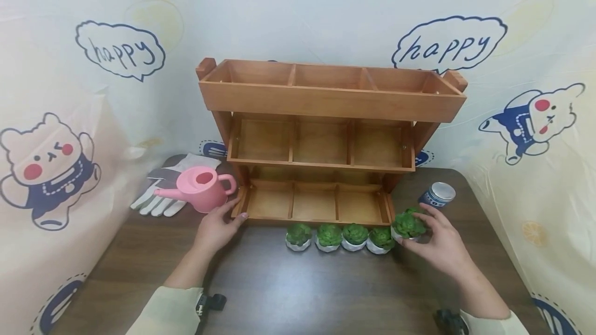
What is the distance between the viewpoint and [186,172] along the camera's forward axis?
56.3cm

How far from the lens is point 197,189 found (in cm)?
53.2

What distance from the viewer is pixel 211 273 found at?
1.675 feet

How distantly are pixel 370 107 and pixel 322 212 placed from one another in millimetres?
383

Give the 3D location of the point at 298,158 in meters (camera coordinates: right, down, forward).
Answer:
(-0.017, -0.022, 0.508)

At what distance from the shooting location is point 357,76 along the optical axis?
42.0cm

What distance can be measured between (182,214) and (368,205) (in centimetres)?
53.0

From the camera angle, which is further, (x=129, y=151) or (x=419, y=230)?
(x=129, y=151)

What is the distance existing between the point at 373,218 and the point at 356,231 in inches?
4.14

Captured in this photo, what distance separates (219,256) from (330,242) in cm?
27.8

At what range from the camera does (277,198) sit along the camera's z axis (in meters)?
0.663

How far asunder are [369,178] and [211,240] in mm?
503

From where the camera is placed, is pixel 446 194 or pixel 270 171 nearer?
pixel 446 194

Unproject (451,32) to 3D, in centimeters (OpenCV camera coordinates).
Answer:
(25.5, -26.2, 38.3)

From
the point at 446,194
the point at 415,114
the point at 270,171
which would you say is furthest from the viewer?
the point at 270,171

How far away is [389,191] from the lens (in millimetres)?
619

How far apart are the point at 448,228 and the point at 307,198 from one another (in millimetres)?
369

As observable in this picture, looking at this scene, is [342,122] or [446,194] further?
[446,194]

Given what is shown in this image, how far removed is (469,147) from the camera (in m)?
0.669

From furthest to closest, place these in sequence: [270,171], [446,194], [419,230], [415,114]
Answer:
[270,171], [446,194], [419,230], [415,114]

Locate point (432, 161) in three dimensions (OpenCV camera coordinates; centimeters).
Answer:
(41.6, -2.2, 72.1)

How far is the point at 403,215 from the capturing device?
1.632ft

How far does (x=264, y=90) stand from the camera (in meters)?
0.324
